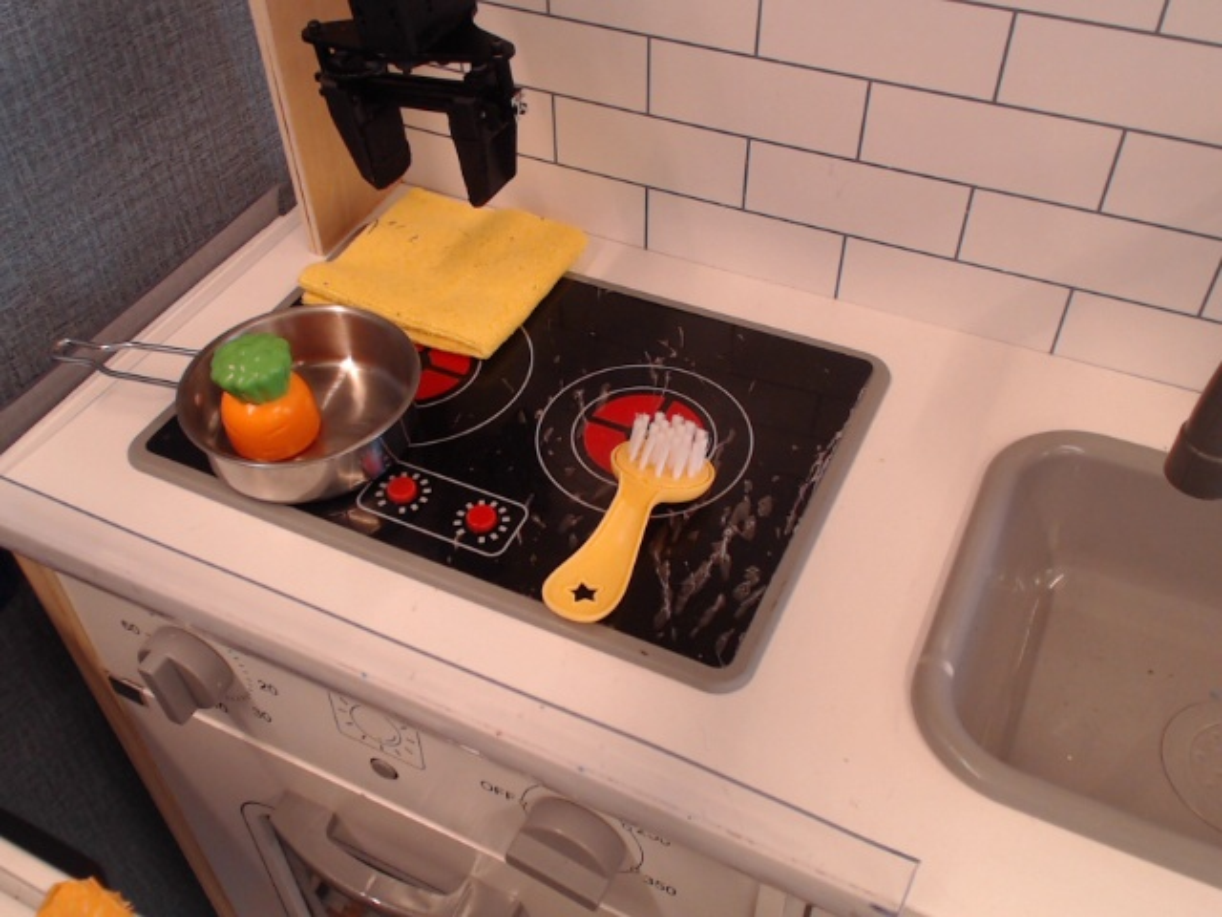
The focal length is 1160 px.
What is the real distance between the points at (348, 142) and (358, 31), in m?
0.06
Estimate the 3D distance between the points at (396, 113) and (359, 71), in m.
0.03
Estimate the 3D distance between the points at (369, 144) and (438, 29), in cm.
6.5
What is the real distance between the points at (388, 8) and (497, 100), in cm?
5.2
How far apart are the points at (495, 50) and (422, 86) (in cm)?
4.3
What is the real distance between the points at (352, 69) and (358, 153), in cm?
3.5
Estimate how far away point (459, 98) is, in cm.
45.1
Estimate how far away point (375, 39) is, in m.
0.45
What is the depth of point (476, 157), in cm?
46.6
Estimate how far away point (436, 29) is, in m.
0.46
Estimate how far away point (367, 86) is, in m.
0.48
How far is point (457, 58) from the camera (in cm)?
44.4
